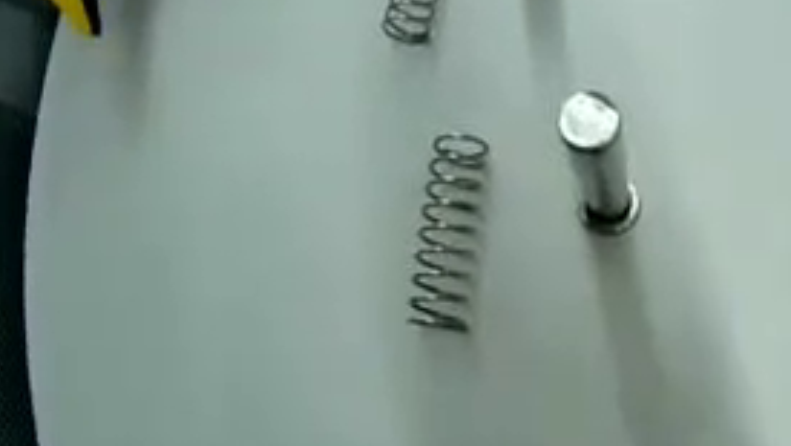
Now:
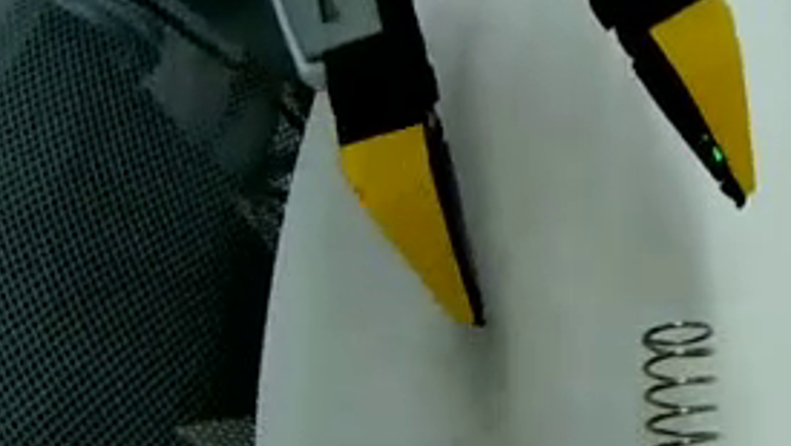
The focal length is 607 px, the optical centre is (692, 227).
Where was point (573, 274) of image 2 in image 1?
[200, 90]
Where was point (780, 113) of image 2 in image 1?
out of view
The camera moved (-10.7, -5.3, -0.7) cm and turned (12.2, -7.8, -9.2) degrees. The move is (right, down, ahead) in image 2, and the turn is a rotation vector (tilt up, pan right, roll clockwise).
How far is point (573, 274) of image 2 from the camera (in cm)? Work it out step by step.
Match in image 1: (200, 90)
Lens distortion: too large to triangulate
Depth by eye ~ 20.0 cm
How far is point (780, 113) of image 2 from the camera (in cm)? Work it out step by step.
Match in image 1: out of view, so can't triangulate
Depth by eye ~ 22.8 cm
